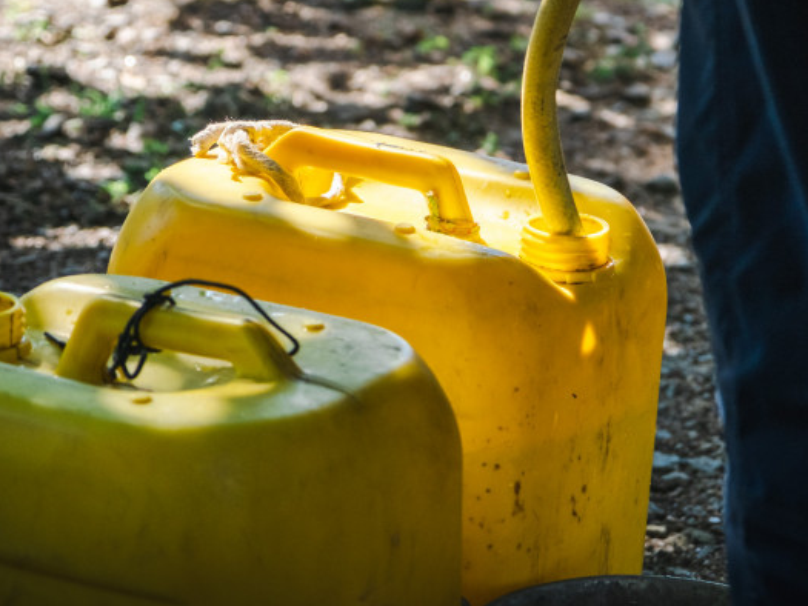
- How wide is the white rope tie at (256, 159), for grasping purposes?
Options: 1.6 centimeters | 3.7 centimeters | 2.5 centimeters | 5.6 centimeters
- 3.7 centimeters
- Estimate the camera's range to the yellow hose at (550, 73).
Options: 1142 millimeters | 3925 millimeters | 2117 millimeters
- 1142 millimeters
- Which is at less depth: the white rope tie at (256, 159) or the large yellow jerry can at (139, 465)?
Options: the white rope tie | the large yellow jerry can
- the large yellow jerry can
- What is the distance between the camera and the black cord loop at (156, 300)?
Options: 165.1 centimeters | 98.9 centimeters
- 98.9 centimeters
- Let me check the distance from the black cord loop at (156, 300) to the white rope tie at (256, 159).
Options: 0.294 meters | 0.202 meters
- 0.202 meters
